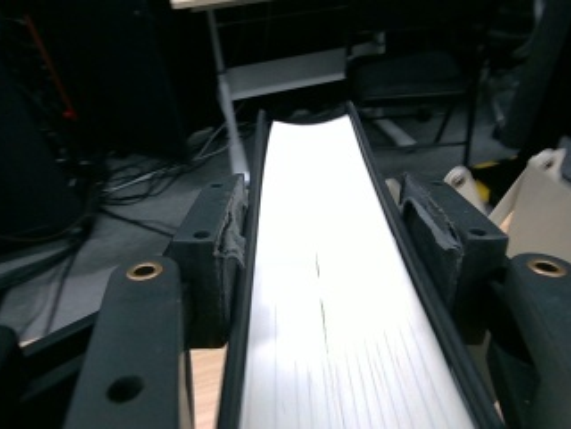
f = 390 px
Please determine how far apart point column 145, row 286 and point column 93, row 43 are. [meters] 1.68 meters
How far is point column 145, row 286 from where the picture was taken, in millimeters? 63 millimeters
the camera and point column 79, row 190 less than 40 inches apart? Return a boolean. false
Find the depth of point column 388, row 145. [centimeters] 176 centimeters
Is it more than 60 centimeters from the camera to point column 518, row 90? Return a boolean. true
